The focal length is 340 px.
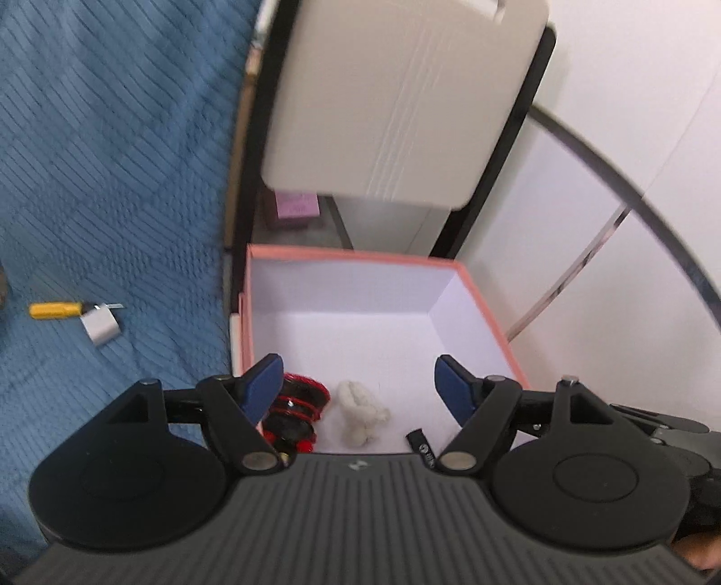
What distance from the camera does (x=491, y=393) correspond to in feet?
0.300

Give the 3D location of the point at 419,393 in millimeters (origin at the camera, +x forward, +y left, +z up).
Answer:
(454, -83, -156)

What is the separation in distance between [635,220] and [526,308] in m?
0.219

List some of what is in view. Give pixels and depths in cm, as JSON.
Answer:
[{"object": "box", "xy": [355, 257], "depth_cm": 43.5}, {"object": "red figurine", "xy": [294, 416], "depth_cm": 31.8}, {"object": "white panel", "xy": [400, 99], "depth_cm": 33.1}, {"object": "blue bedspread", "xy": [112, 179], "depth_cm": 28.0}, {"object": "black lighter", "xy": [420, 441], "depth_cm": 38.8}, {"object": "white plug", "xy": [100, 327], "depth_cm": 32.7}]

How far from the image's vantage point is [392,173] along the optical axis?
400 mm

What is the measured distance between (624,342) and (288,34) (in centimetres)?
51.8

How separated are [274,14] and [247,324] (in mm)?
303

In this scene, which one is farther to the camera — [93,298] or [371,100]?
[93,298]

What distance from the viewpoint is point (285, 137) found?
320 millimetres

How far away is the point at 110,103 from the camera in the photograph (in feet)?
0.752

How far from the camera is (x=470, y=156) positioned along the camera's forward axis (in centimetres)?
41.9

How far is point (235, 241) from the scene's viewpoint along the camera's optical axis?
1.248 feet

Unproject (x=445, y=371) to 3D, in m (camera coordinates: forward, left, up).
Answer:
(0.130, -0.034, -0.036)

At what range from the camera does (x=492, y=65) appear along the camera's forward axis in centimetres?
32.7

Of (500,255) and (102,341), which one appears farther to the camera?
(500,255)

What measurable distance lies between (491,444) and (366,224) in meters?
1.015

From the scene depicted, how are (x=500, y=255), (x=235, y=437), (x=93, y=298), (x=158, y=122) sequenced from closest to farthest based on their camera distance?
(x=235, y=437) < (x=158, y=122) < (x=93, y=298) < (x=500, y=255)

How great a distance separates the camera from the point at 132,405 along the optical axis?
0.074 meters
